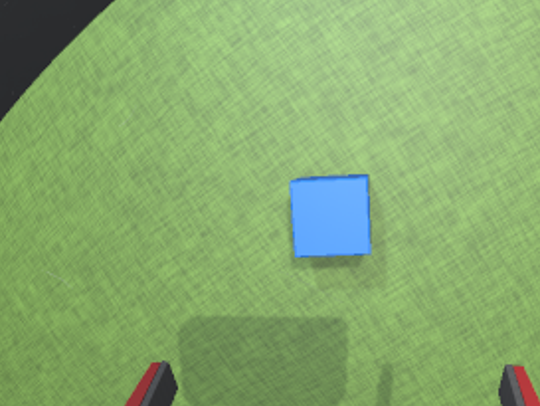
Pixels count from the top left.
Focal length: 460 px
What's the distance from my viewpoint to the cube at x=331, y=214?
about 19.8 cm

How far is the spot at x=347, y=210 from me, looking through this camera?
about 19.7 cm

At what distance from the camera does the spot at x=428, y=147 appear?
about 21.8 cm

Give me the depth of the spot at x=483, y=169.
about 21.3 cm

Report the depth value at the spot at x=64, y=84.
about 26.0 cm

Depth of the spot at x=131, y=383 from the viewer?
about 27.3 cm

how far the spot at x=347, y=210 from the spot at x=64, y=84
about 19.0 cm

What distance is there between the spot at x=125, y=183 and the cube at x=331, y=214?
about 12.6 cm

